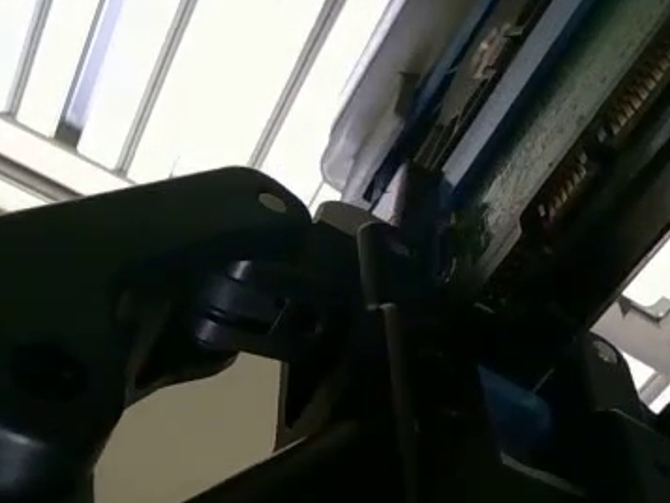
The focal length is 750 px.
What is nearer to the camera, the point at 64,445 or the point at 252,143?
the point at 64,445

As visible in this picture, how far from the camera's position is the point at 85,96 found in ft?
0.883

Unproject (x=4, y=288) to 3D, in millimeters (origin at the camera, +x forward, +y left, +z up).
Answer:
(82, 34, -4)

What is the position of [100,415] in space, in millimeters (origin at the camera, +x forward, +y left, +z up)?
(73, 22, -16)

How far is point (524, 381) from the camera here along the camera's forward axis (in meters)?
0.113

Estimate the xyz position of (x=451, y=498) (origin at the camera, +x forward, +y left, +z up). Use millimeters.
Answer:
(73, -12, -25)

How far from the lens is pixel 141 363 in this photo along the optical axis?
0.101 meters

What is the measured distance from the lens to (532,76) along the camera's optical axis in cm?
12.1

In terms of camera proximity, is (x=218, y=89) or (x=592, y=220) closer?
(x=592, y=220)

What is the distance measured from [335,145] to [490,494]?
0.183 metres

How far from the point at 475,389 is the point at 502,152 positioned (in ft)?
0.161

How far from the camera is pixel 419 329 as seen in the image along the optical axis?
3.99 inches

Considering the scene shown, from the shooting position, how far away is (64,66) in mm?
265

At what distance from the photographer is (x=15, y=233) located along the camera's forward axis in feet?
0.297

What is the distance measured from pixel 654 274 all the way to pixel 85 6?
0.680ft

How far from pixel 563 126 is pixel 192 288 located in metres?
0.058

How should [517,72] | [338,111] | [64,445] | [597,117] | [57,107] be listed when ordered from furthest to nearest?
[57,107], [338,111], [517,72], [597,117], [64,445]

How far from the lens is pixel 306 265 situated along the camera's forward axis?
11.4 cm

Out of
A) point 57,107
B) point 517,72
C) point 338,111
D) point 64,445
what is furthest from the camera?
point 57,107

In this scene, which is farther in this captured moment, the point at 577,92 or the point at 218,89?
the point at 218,89

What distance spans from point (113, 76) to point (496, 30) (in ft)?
0.503

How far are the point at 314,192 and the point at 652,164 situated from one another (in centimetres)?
18.1

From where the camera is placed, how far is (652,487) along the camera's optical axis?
0.276 ft
